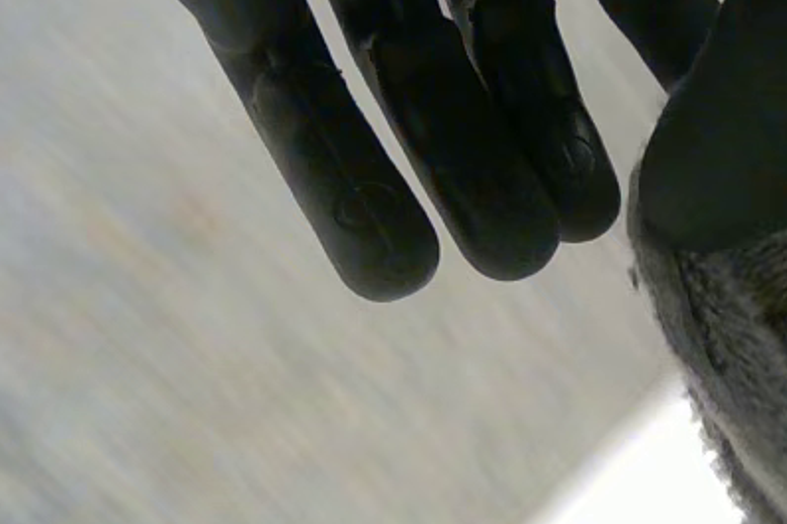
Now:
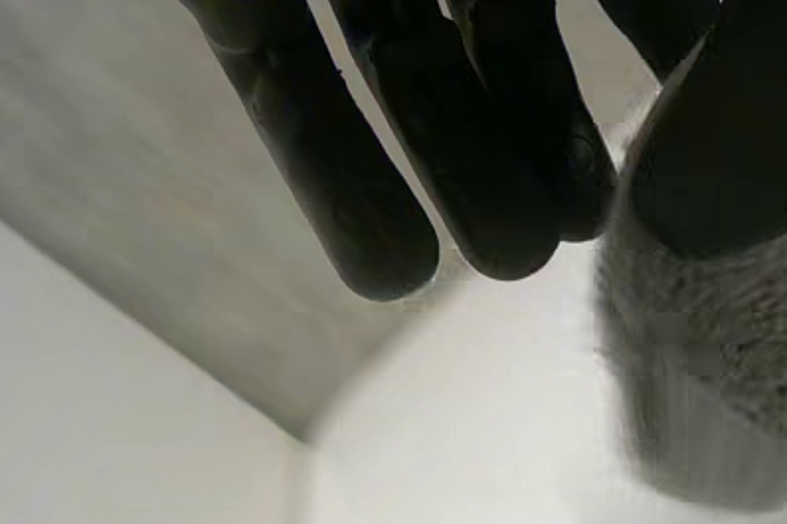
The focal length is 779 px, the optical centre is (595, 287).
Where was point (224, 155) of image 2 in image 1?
[207, 517]
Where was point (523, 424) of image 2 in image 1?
out of view
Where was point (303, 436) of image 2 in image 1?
out of view
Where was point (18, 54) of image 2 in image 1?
[7, 434]
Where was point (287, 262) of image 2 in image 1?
out of view
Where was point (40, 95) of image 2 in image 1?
[23, 473]
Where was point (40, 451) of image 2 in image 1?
out of view
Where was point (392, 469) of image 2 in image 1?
out of view
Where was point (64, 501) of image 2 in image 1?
out of view
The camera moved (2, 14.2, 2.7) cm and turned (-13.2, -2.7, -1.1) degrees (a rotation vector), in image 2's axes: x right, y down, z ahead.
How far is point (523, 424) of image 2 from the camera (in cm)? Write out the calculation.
Match in image 1: out of view, so can't triangulate
Depth by eye ~ 48.1 cm
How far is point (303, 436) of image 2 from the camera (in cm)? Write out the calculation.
Match in image 1: out of view, so can't triangulate
Depth by eye ~ 72.5 cm
